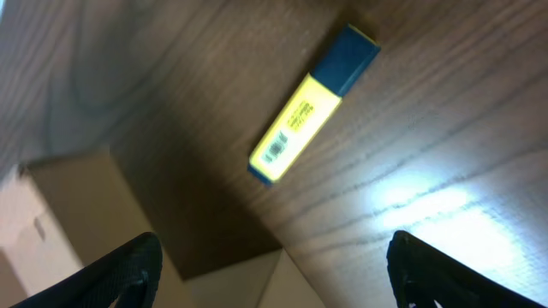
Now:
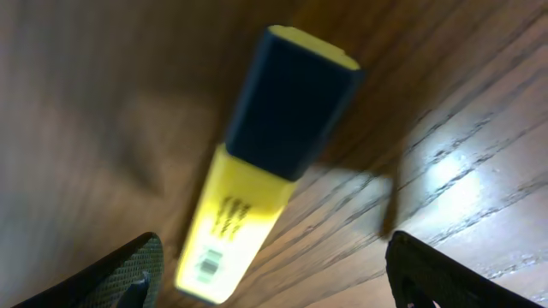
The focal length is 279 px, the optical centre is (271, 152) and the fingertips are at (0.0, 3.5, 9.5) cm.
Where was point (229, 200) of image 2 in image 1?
[302, 103]
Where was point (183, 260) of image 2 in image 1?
[263, 141]
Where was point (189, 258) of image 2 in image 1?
[267, 140]
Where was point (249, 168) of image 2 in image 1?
[320, 85]
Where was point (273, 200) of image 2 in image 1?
[326, 106]
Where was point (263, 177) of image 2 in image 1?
[325, 91]
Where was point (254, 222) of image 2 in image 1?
[312, 119]
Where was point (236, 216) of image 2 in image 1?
[303, 113]
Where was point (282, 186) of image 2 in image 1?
[333, 98]
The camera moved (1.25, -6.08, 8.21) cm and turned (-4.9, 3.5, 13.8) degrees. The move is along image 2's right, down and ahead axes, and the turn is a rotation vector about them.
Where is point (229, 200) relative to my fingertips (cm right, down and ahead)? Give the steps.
Match in image 1: (302, 103)
Lens distortion: small
Without the rotation = (302, 103) rotated by (4.9, -3.5, -13.8) degrees = (270, 74)
Parallax in y = 74 - 200 = -126 px
Pixels from centre = 74 - 152 = -78 px
Depth = (focal length * move down - pixels from centre * move ahead) / parallax = (279 * (-6.08) - (-78) * 8.21) / (-126) = (-1696.32 - (-640.38)) / (-126) = -1055.94 / (-126) = 8.4 cm
Right of the camera = (x - centre x) * depth / focal length = (229 - 271) * 8.4 / 279 = -1.3 cm
Down from the camera = (y - centre y) * depth / focal length = (200 - 152) * 8.4 / 279 = 1.4 cm
Offset = (right, down, depth) - fingertips = (-1.3, 1.4, 8.4) - (0.0, 3.5, 9.5) = (-1.3, -2.1, -1.1) cm
Between the fingers? no
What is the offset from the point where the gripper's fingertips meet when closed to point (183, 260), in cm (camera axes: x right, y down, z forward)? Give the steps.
Match in image 1: (263, 141)
Lens distortion: small
Without the rotation = (263, 141) rotated by (4.9, -3.5, -13.8) degrees = (241, 121)
Parallax in y = 121 - 260 = -139 px
Pixels from centre = 121 - 152 = -31 px
Depth = (focal length * move down - pixels from centre * move ahead) / parallax = (279 * (-6.08) - (-31) * 8.21) / (-139) = (-1696.32 - (-254.51)) / (-139) = -1441.81 / (-139) = 10.4 cm
Right of the camera = (x - centre x) * depth / focal length = (183 - 271) * 10.4 / 279 = -3.3 cm
Down from the camera = (y - centre y) * depth / focal length = (260 - 152) * 10.4 / 279 = 4.0 cm
Offset = (right, down, depth) - fingertips = (-3.3, 4.0, 10.4) - (0.0, 3.5, 9.5) = (-3.3, 0.5, 0.9) cm
Between the fingers? maybe
